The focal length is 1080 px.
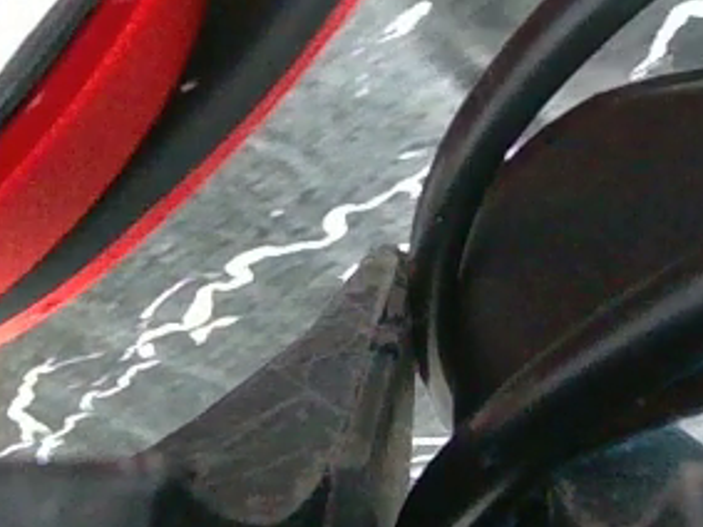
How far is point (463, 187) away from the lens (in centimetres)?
11.8

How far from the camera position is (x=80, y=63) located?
0.315ft

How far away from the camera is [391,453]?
10.5 cm

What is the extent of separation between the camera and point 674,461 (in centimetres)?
7.8

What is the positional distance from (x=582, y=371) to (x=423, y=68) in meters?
0.11

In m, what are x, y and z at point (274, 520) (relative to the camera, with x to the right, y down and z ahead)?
(-0.003, 0.010, 0.046)

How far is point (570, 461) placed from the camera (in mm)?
79

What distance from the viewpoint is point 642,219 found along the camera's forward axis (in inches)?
3.77

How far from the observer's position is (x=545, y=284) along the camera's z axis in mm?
102

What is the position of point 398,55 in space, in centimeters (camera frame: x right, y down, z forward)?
(0.8, -3.5, 18.1)

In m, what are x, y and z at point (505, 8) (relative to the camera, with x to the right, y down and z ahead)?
(0.026, -0.042, 0.173)

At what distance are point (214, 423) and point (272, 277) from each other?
135 millimetres

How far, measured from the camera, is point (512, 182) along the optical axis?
0.376ft

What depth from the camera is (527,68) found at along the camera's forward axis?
10.8 cm
